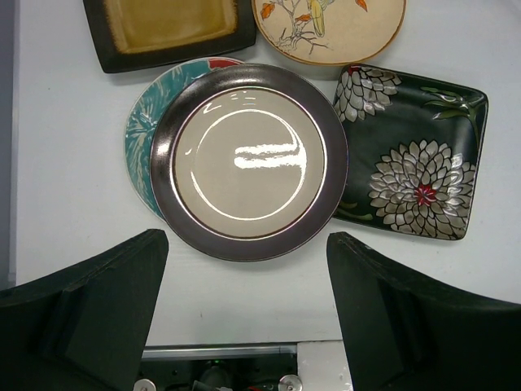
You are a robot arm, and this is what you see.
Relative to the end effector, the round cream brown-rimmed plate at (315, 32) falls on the right.
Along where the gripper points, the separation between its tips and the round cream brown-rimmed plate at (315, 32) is 34.1 centimetres.
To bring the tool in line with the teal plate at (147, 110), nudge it left.
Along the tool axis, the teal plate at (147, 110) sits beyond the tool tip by 24.2 centimetres.
